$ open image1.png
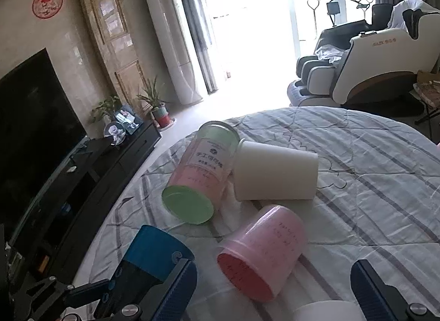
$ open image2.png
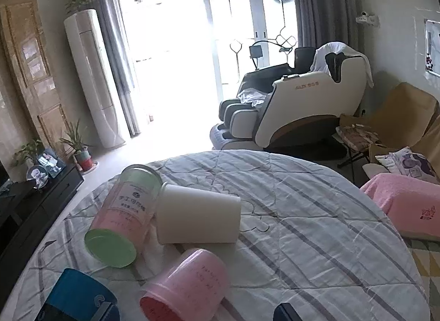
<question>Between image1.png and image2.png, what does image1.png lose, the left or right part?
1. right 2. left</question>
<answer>1.</answer>
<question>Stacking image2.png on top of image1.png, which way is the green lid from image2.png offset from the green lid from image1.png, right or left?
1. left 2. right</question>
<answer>1.</answer>
